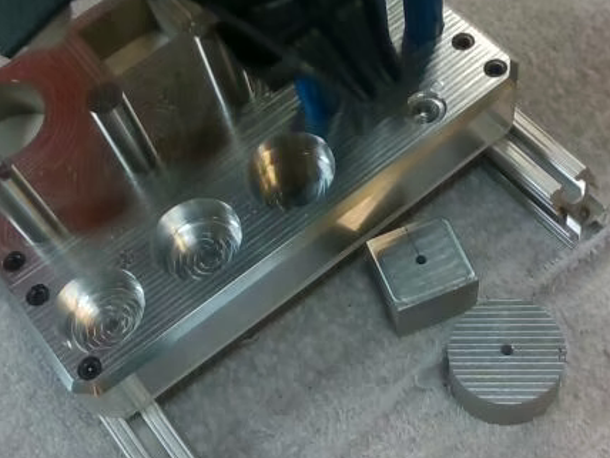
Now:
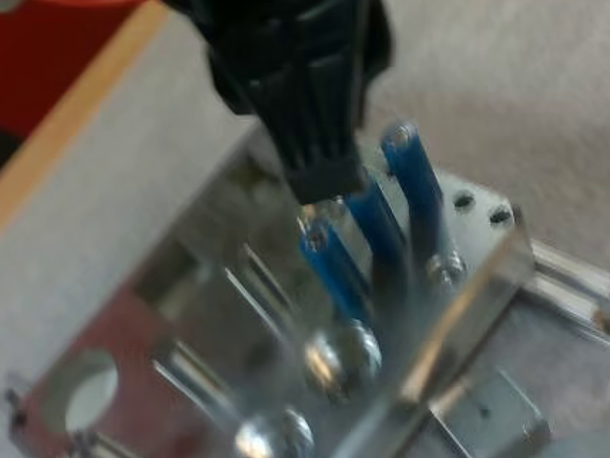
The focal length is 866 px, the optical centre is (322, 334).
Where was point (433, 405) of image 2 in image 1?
[371, 240]
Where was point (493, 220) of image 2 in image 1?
[487, 72]
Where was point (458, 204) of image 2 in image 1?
[456, 45]
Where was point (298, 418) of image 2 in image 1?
[231, 215]
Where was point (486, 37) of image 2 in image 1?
out of view
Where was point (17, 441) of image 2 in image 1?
out of view
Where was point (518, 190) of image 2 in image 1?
[514, 52]
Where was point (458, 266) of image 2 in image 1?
[437, 107]
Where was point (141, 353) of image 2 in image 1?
[77, 102]
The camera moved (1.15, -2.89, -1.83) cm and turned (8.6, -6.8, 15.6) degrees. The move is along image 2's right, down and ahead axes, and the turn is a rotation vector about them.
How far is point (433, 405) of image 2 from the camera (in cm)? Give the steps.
In image 1: (371, 240)
Lens distortion: small
Corrected for the turn = (371, 240) rotated by (-8.6, 6.8, -15.6) degrees = (464, 345)
Parallax in y = 345 − 405 = -60 px
Pixels from centre = 345 − 334 = 11 px
Depth = (focal length × move down − pixels from centre × move ahead) ÷ parallax = (866 × (-2.89) − 11 × (-1.83)) ÷ (-60) = (-2502.74 − (-20.13)) ÷ (-60) = -2482.61 ÷ (-60) = 41.4 cm
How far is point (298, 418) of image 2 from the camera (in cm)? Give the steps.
In image 1: (231, 215)
Lens distortion: small
Corrected for the turn = (231, 215) rotated by (-8.6, 6.8, -15.6) degrees = (323, 359)
Parallax in y = 359 − 418 = -59 px
Pixels from centre = 359 − 334 = 25 px
Depth = (focal length × move down − pixels from centre × move ahead) ÷ parallax = (866 × (-2.89) − 25 × (-1.83)) ÷ (-59) = (-2502.74 − (-45.75)) ÷ (-59) = -2456.99 ÷ (-59) = 41.6 cm
